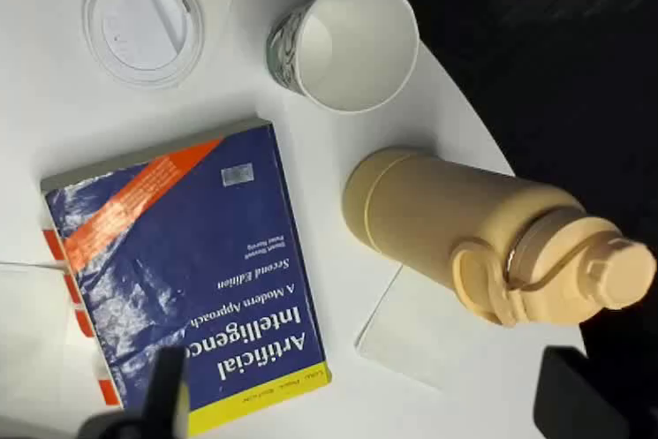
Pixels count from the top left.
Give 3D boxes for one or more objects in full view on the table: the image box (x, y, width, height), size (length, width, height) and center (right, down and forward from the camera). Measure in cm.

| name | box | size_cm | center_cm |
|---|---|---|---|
| beige water bottle | [344, 148, 311, 177] | [7.9, 6.9, 26.2] | [8.8, 0.4, 49.1] |

